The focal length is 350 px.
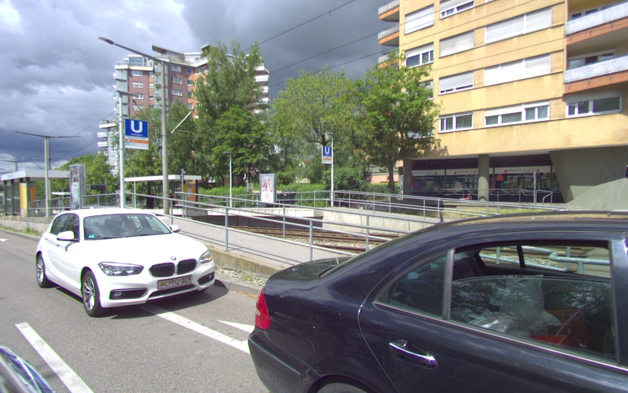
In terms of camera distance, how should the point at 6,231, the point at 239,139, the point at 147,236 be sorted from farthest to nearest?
the point at 239,139, the point at 6,231, the point at 147,236

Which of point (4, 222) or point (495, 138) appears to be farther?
point (4, 222)

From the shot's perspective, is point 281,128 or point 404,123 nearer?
point 404,123

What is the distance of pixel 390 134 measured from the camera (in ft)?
79.6

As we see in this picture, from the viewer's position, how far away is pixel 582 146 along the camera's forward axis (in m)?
21.2

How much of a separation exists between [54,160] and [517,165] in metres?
48.1

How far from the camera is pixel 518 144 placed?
75.8ft

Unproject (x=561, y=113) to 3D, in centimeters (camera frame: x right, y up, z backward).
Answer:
(1492, 484, -2153)

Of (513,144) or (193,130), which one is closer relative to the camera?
(513,144)

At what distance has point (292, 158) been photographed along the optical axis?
63.4m

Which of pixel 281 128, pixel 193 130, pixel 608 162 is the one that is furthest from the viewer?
pixel 193 130

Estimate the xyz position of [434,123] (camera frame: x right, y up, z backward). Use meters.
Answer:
(9.11, 5.39, -26.96)

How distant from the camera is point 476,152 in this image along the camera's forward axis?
81.7 ft

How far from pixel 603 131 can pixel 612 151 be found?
1.68 meters

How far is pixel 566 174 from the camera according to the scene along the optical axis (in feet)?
73.8

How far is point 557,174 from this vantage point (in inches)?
996

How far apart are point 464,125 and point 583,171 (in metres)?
7.78

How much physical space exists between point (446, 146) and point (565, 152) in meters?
7.22

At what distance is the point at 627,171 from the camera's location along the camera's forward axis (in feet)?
66.8

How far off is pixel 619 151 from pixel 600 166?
121cm

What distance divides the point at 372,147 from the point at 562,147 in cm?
1155

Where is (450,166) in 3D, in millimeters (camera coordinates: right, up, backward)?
(11386, 2438, -29615)

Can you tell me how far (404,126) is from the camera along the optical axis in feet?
79.6
